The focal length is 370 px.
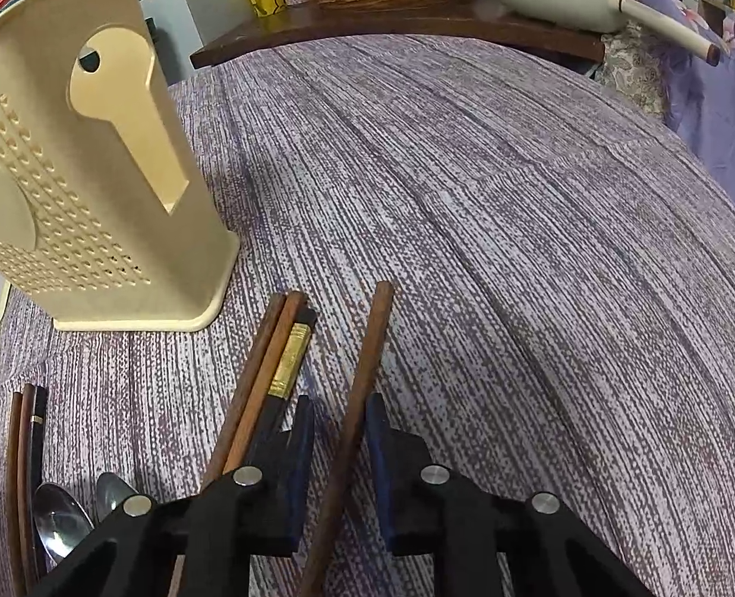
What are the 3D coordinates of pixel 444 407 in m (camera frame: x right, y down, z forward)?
(0.028, 0.039, 0.126)

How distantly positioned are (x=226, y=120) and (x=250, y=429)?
281 mm

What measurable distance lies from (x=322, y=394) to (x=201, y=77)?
48.6 cm

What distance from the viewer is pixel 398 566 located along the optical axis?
95 mm

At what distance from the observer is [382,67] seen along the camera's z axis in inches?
12.56

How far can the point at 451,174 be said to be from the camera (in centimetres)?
20.1

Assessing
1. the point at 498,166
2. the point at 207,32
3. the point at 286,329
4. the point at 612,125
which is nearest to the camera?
the point at 286,329

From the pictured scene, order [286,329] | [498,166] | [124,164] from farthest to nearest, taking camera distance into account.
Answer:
[498,166], [286,329], [124,164]

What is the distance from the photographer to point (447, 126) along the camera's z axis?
23.5 centimetres

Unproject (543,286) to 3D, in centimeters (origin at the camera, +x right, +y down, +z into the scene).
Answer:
(7.9, -0.6, 15.1)

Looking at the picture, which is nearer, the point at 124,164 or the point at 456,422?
the point at 124,164

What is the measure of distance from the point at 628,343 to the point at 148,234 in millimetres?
199

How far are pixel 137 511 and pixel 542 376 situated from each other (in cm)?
13.7

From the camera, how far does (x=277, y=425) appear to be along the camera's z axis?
124 millimetres

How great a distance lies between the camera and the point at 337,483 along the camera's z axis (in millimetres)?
111

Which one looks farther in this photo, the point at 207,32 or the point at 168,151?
the point at 207,32

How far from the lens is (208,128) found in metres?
0.284

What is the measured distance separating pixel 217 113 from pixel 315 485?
0.336 m

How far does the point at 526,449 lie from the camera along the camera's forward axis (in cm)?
11.3

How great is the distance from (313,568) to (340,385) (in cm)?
6.9

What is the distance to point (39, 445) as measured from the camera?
124mm

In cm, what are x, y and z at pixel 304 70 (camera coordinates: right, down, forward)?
(-6.4, -25.2, 34.1)

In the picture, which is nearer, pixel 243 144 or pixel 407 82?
pixel 243 144
